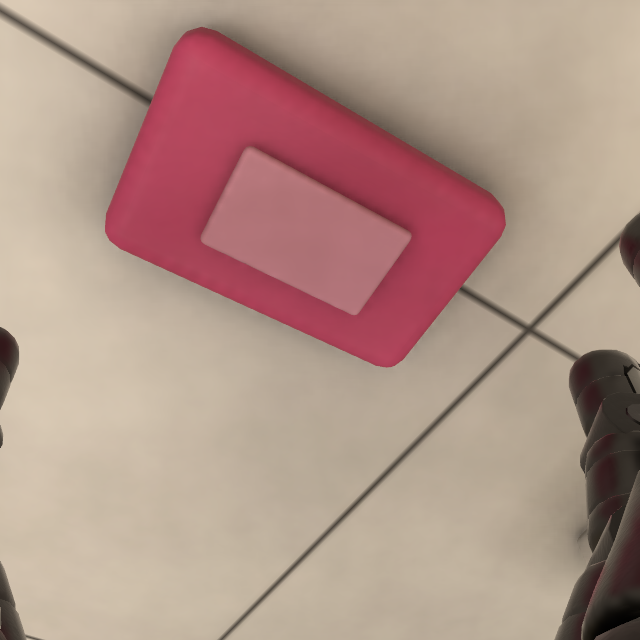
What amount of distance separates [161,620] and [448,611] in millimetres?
156

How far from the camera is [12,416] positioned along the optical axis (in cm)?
24.6

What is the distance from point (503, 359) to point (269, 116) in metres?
0.133

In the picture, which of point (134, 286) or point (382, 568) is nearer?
point (134, 286)

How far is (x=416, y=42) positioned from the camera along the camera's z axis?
0.566ft

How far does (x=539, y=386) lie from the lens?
243mm

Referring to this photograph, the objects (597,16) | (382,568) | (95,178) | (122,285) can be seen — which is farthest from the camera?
(382,568)

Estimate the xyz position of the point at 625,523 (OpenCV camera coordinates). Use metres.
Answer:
(0.031, 0.021, 0.061)

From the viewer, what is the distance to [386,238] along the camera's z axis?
17.7 cm

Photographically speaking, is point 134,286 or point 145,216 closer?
point 145,216

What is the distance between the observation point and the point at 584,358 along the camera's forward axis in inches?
5.71

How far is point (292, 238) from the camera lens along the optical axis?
17.7 cm

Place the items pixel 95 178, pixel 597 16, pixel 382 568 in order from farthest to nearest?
pixel 382 568, pixel 95 178, pixel 597 16

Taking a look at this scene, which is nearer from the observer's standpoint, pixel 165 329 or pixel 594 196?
pixel 594 196

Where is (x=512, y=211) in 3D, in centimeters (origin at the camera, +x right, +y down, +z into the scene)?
(6.4, -3.6, 20.1)

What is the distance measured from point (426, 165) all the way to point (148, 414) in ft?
0.491

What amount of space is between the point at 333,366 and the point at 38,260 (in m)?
0.113

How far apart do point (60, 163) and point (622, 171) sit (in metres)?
0.180

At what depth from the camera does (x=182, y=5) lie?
0.545ft

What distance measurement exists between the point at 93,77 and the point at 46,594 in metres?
0.264

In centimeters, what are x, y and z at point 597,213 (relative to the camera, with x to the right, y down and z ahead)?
(9.3, -3.6, 20.2)

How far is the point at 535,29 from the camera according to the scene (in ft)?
0.562

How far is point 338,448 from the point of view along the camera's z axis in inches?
10.22
